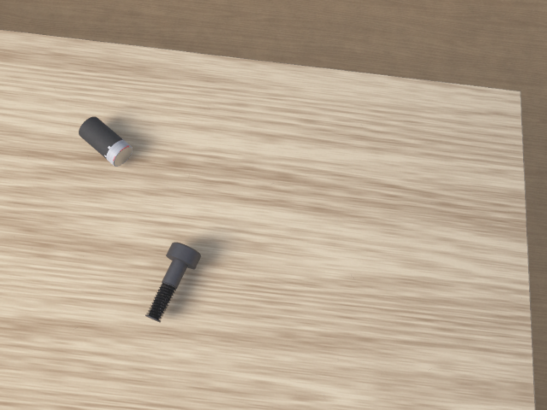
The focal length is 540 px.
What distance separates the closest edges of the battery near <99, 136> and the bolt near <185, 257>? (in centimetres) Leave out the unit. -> 10.2
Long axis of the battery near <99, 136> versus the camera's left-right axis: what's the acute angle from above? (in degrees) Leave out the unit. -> 41
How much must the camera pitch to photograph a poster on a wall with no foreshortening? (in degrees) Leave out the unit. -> 71
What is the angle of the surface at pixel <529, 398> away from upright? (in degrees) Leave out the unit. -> 88
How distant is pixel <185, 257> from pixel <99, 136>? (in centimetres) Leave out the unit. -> 15.3
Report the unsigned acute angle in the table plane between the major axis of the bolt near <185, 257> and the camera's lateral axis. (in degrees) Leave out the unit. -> 67
